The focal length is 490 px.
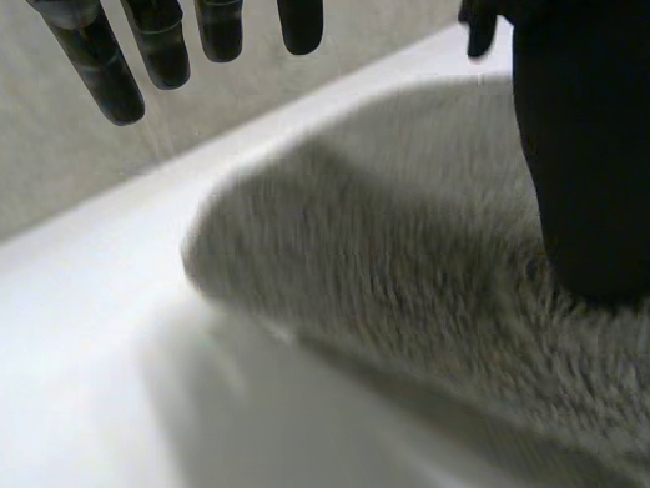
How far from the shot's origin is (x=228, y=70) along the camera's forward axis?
65.8 cm

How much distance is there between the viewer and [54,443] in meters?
0.325

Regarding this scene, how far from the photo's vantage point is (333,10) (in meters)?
0.713

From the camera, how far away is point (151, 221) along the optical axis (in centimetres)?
52.1

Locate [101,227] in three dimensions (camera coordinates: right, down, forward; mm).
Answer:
(-246, -18, 536)

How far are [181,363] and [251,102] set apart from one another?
1.414ft

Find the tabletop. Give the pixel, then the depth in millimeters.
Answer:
[44, 372], 379 millimeters

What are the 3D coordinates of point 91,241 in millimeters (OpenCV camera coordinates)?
(-248, -3, 516)

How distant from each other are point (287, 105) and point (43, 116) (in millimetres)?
314

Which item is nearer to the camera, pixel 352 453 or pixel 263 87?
pixel 352 453

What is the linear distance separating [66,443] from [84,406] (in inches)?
1.12

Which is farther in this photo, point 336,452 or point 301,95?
point 301,95

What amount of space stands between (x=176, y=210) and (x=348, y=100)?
11.20 inches

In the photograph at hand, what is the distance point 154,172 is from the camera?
62.3 centimetres

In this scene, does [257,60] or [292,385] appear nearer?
[292,385]

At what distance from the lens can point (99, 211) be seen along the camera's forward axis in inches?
22.40

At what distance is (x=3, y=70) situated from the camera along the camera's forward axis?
1.746ft

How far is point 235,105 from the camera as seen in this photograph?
673mm

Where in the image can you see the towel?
(418, 283)
